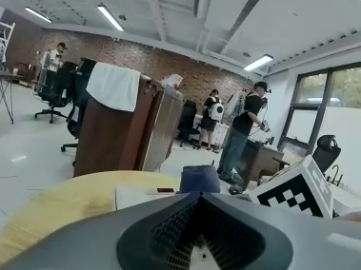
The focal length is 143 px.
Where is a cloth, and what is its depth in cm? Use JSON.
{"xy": [198, 177], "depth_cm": 23.6}
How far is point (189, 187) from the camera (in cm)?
23.2
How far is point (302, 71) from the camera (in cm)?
290.0
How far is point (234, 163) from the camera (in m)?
2.239
